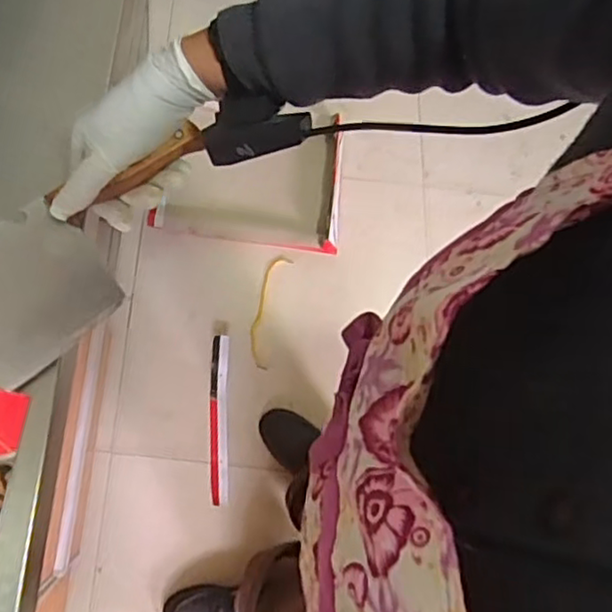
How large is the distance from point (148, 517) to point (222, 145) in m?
0.914

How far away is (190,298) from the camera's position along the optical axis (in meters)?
1.245

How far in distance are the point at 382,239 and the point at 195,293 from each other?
1.286 ft

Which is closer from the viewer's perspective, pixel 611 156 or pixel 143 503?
pixel 611 156

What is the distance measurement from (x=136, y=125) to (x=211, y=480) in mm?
902

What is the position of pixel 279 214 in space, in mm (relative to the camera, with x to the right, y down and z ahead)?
(-58, -185, 1276)

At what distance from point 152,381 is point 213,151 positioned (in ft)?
2.799

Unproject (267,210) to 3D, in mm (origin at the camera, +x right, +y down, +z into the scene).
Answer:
(-82, -192, 1268)

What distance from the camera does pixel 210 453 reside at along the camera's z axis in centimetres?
121.4

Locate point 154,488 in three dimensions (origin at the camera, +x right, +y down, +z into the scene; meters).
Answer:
(-0.277, 0.314, 1.177)

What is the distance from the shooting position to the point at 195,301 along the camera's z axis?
1247 mm

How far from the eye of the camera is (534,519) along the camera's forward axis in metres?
0.213

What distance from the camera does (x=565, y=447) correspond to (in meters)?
0.217

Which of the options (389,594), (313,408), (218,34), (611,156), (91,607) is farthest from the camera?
(313,408)

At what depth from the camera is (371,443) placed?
23.8cm

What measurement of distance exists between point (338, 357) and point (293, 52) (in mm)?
952

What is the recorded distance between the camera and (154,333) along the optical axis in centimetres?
121.6

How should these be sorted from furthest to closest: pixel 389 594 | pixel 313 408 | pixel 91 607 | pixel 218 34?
pixel 313 408, pixel 91 607, pixel 218 34, pixel 389 594

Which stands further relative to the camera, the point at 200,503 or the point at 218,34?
the point at 200,503

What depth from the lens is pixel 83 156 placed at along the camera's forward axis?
1.353ft

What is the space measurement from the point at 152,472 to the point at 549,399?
3.443 feet

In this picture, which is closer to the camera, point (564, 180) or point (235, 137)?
point (564, 180)

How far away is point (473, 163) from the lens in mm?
1376
